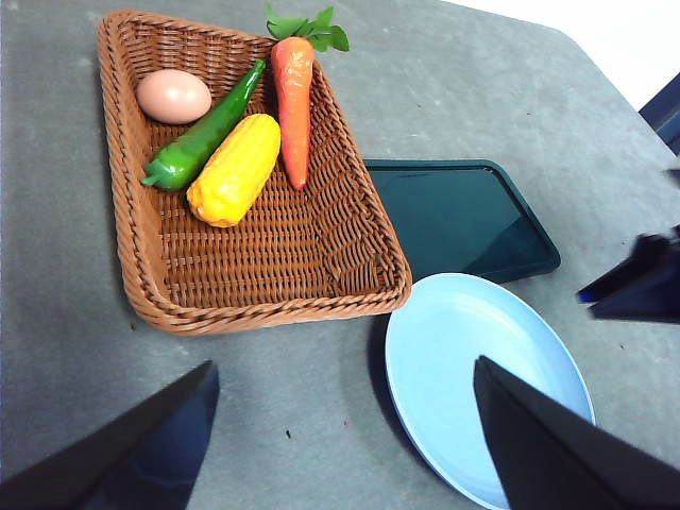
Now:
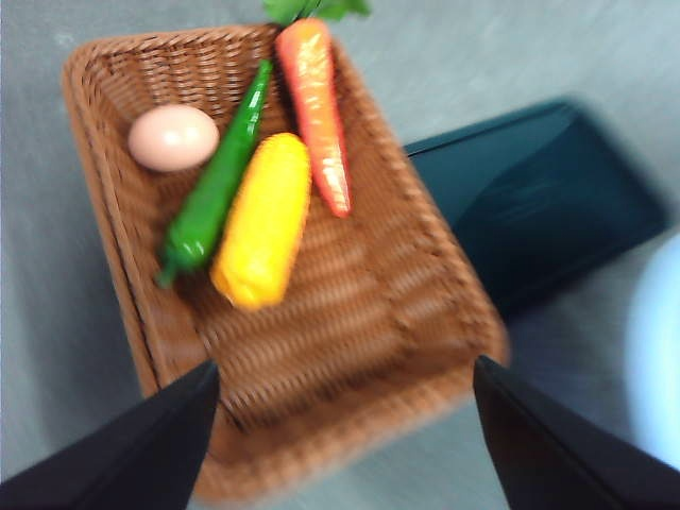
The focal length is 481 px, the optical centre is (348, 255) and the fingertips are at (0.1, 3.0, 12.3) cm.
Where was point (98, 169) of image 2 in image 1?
[116, 94]
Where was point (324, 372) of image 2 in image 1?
[261, 290]
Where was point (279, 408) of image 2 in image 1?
[218, 302]
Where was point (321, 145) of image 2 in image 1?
[292, 129]
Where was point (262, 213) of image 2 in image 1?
[240, 155]
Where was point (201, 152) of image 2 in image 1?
[194, 113]
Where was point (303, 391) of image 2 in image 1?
[240, 298]
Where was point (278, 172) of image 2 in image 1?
[257, 134]
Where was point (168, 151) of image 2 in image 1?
[169, 103]
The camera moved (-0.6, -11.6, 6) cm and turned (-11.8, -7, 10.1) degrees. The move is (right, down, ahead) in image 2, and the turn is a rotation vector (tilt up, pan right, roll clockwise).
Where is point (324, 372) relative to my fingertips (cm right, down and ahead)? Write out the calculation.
Match in image 1: (261, 290)
Lens distortion: small
Corrected for the turn = (261, 290) rotated by (11.8, 7, -10.1) degrees = (319, 201)
Disparity in y = 201 - 372 = -171 px
Pixels from centre = 201 - 255 = -54 px
Depth = (focal length × move down - pixels from centre × move ahead) / disparity = (481 × (-11.6) - (-54) × 6) / (-171) = (-5579.6 - (-324)) / (-171) = -5255.6 / (-171) = 30.7 cm
Right of the camera = (x - centre x) × depth / focal length = (324 - 348) × 30.7 / 481 = -1.5 cm
Down from the camera = (y - centre y) × depth / focal length = (372 - 255) × 30.7 / 481 = 7.5 cm
From the fingertips = (right, down, depth) - fingertips = (-1.5, 7.5, 30.7) - (0.1, 3.0, 12.3) = (-1.6, 4.5, 18.4) cm
Between the fingers? no
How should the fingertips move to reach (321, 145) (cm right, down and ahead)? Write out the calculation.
Match in image 1: (292, 129)
Lens distortion: small
Corrected for the turn = (292, 129) rotated by (11.8, 7, -10.1) degrees = (317, 25)
Disparity in y = 25 - 145 = -120 px
Pixels from centre = 25 - 255 = -230 px
Depth = (focal length × move down - pixels from centre × move ahead) / disparity = (481 × (-11.6) - (-230) × 6) / (-120) = (-5579.6 - (-1380)) / (-120) = -4199.6 / (-120) = 35.0 cm
Right of the camera = (x - centre x) × depth / focal length = (321 - 348) × 35.0 / 481 = -2.0 cm
Down from the camera = (y - centre y) × depth / focal length = (145 - 255) × 35.0 / 481 = -8.0 cm
From the fingertips = (right, down, depth) - fingertips = (-2.0, -8.0, 35.0) - (0.1, 3.0, 12.3) = (-2.1, -11.0, 22.7) cm
Between the fingers? no
